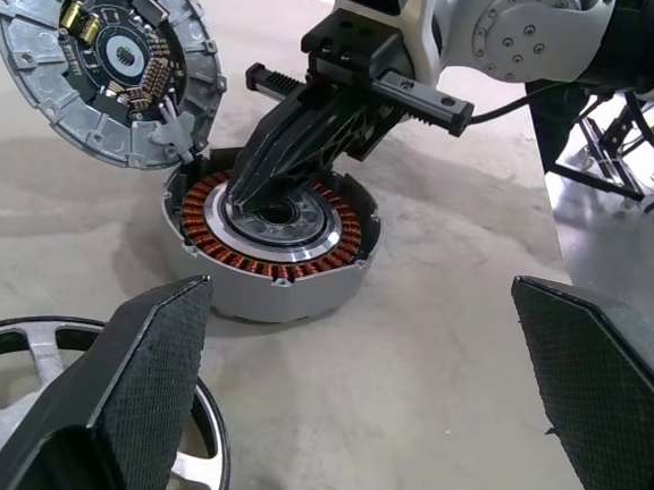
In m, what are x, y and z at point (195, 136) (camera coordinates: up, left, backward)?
(0.048, 0.058, -0.199)

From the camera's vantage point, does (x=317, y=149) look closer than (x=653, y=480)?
No

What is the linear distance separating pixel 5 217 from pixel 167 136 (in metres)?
0.084

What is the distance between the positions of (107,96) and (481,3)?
0.189 m

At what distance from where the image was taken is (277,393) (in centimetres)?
16.2

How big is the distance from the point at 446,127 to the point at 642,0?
5.31 inches

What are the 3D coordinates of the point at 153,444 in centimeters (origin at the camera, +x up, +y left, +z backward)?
(-3.2, 2.8, -7.0)

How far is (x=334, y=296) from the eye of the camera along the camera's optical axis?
18.3 cm

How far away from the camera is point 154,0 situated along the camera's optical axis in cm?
19.1

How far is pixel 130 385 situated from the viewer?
0.208 ft

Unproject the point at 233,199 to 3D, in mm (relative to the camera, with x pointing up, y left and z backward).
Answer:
(19, 39, -187)

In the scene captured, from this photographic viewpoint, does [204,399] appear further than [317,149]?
No

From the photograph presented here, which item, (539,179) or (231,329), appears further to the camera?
(539,179)

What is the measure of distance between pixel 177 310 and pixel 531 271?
0.227m

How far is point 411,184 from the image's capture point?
30.0cm

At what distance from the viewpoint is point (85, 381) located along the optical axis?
0.199ft

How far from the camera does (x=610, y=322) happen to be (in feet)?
0.231

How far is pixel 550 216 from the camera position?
313 millimetres

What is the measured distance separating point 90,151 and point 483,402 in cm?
18.2

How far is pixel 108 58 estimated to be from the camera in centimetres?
17.5

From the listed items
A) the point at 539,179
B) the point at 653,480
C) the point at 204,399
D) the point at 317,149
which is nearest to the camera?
the point at 653,480

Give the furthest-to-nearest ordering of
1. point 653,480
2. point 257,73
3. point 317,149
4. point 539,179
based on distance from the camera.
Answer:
point 539,179 > point 257,73 > point 317,149 > point 653,480
